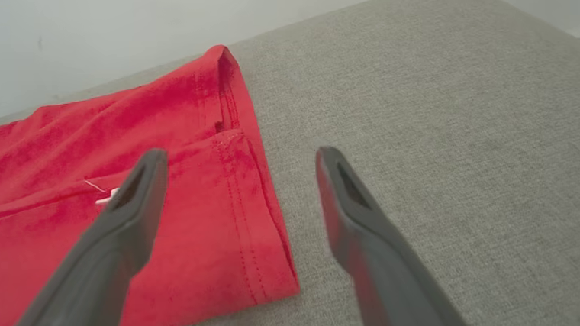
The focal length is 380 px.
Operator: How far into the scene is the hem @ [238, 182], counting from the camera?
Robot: About 18.6 cm.
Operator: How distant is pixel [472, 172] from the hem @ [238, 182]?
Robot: Around 11.4 cm, point to point.
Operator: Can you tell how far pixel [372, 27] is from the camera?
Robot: Roughly 29.3 cm from the viewpoint.
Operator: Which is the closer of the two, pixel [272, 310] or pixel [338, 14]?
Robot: Pretty sure it's pixel [272, 310].
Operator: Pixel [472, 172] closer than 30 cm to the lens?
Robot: yes
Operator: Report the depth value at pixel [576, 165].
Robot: Its depth is about 19.0 cm.
